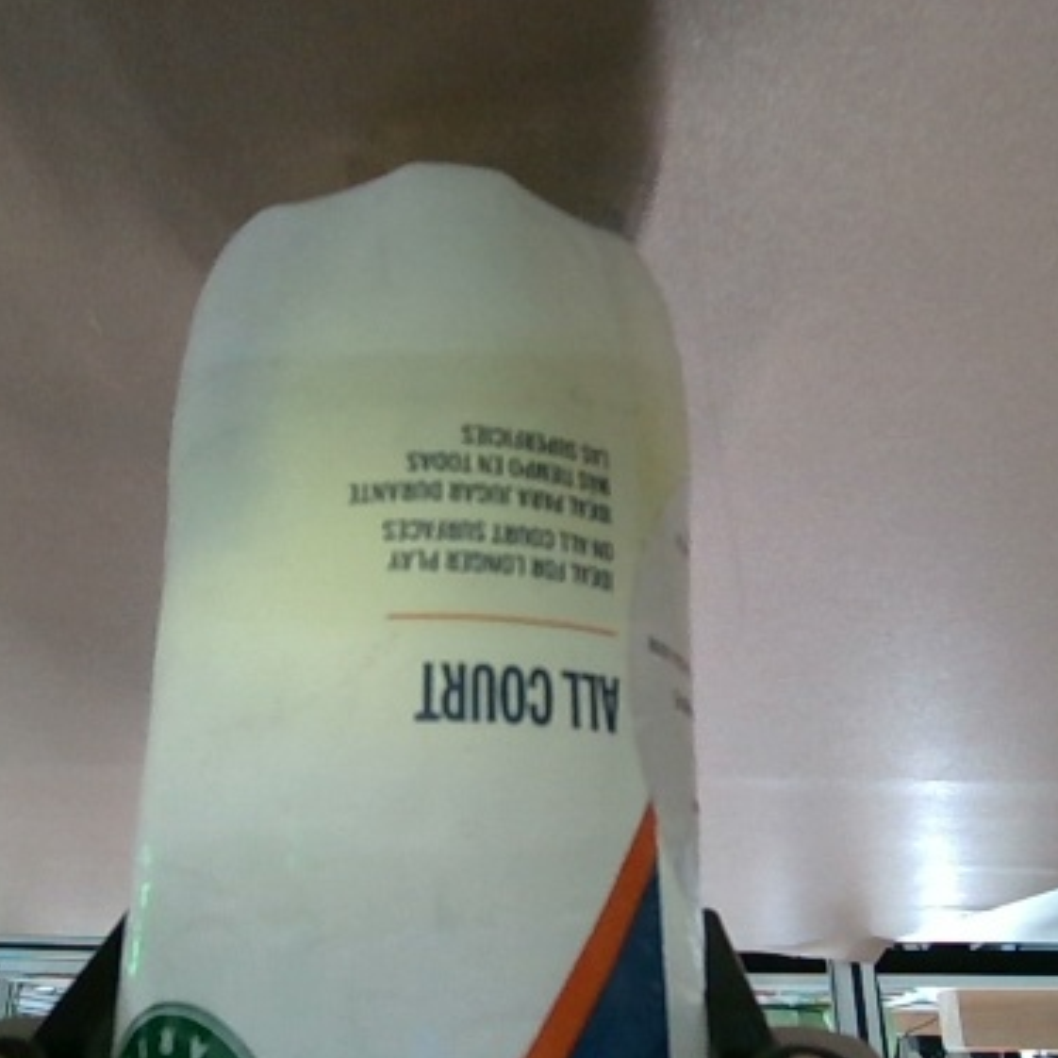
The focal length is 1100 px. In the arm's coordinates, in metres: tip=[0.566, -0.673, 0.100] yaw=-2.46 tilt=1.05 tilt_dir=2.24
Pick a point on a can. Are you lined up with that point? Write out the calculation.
Can: at (411, 821)
Going straight down, the gripper lands at: (439, 385)
Offset right in the picture ≈ 0.003 m
Offset up in the picture ≈ 0.061 m, ignoring height (the point only appears below the landing spot because of the viewpoint)
Picture right, in the arm's axes = (cos(yaw), sin(yaw)) = (cos(-2.46), sin(-2.46)) = (-0.777, -0.630)
Picture up, in the arm's axes = (-sin(yaw), cos(yaw)) = (0.630, -0.777)
Move = offset right · picture right + offset up · picture up = 0.003 · (-0.777, -0.630) + 0.061 · (0.630, -0.777) = (0.036, -0.049) m
Target = tip + move = (0.566, -0.673) + (0.036, -0.049) = (0.602, -0.722) m
Length of the move = √(0.036² + (-0.049)²) = 0.061 m
Lined up (within 0.02 m)? 0.061 ≥ 0.02, so no
